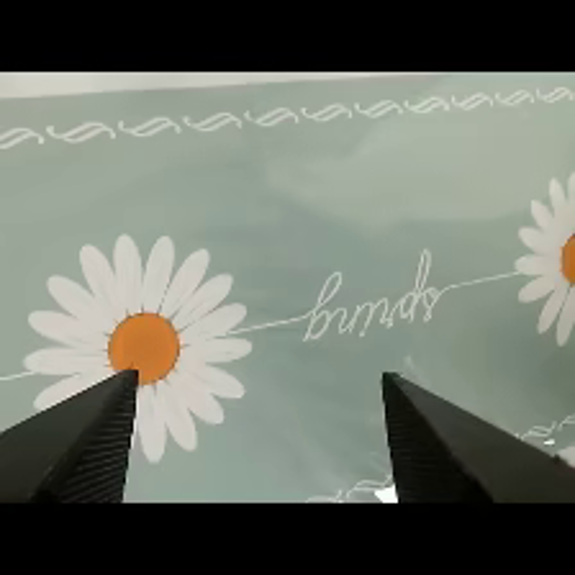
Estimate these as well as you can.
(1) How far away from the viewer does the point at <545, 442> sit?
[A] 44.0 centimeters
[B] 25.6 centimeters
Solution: A
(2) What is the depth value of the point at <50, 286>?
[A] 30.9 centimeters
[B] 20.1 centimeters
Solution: A
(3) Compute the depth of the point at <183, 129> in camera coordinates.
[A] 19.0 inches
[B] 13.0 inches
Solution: B
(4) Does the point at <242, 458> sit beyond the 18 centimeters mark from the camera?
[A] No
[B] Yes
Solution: B
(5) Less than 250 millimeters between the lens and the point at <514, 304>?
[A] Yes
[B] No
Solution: B
